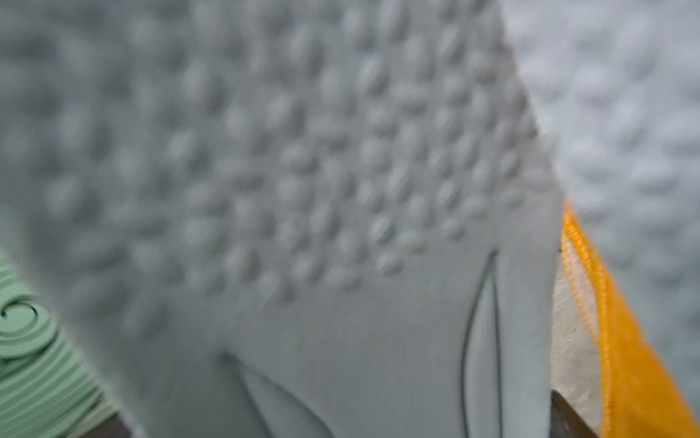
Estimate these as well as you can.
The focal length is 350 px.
In camera coordinates, the point at (557, 431) has a depth of 6 centimeters.
The image puts the point at (77, 391) at a depth of 43 centimeters.
The distance between the lens and the point at (19, 330) is 41 centimeters.
The point at (37, 382) appears at a camera distance of 42 centimeters.
The distance of the point at (557, 431) from the point at (37, 382) is about 51 centimeters.
The point at (77, 391) lies at a distance from the point at (63, 365) of about 3 centimeters.
In this image, the depth of the point at (63, 365) is roughly 43 centimeters.
